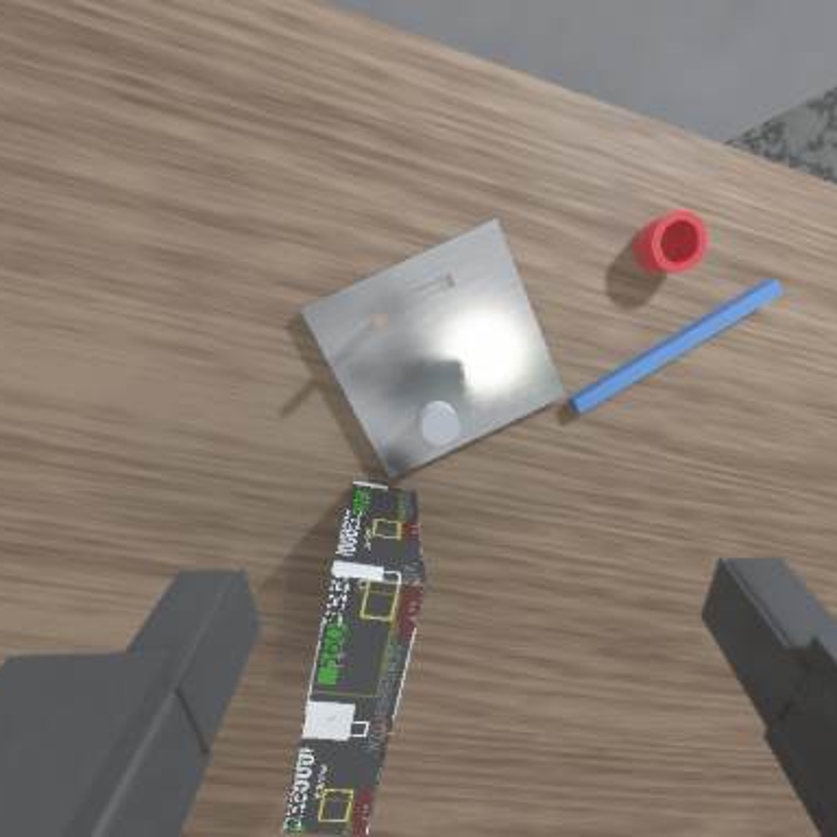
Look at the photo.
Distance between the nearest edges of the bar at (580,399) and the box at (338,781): 11.0cm
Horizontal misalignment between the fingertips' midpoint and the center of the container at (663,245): 16.4cm
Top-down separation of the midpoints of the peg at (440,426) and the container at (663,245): 16.3cm
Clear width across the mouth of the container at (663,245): 2.2cm
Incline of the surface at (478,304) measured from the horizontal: 0°
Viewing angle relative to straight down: 13°
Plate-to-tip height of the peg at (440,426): 2.0cm
